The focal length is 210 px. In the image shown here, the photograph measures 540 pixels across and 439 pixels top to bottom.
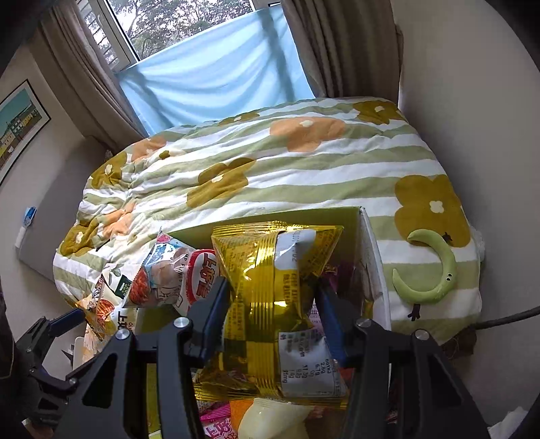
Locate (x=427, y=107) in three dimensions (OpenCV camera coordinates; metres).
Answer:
(0.694, -0.538, 0.589)

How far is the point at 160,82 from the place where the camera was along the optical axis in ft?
3.169

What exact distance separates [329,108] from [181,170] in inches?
29.13

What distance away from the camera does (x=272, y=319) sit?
3.41 inches

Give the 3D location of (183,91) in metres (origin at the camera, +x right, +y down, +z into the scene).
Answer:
(-0.571, -0.909, 1.053)

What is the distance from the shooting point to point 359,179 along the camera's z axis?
56.2 cm

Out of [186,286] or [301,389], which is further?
[186,286]

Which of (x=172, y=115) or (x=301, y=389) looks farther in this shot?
(x=172, y=115)

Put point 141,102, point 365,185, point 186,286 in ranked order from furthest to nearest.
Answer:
1. point 141,102
2. point 365,185
3. point 186,286

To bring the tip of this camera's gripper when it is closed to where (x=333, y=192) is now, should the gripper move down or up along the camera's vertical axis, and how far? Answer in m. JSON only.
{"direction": "up", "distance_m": 0.142}

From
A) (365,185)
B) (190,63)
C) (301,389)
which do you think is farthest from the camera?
(190,63)

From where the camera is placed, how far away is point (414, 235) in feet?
1.367

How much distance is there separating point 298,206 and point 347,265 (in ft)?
1.226

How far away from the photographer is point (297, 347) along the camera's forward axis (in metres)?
0.082

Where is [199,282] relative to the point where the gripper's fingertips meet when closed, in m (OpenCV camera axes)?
(-0.065, 0.011, 0.046)

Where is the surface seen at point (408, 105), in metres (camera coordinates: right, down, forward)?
(0.722, -0.652, 0.756)

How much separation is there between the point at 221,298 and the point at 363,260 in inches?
5.88

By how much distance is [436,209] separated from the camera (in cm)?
42.9

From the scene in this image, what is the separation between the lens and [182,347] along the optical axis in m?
0.061

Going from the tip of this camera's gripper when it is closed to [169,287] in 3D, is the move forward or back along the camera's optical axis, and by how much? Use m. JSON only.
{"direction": "forward", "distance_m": 0.044}

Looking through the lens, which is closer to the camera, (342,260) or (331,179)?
(342,260)

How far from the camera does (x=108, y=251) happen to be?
0.726m

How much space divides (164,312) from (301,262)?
0.651 feet

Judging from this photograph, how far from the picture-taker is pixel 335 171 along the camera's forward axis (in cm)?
61.3

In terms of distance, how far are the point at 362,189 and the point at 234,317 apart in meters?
0.555

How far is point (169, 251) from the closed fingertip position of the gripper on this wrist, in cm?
11.7

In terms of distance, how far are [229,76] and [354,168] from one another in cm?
99.1
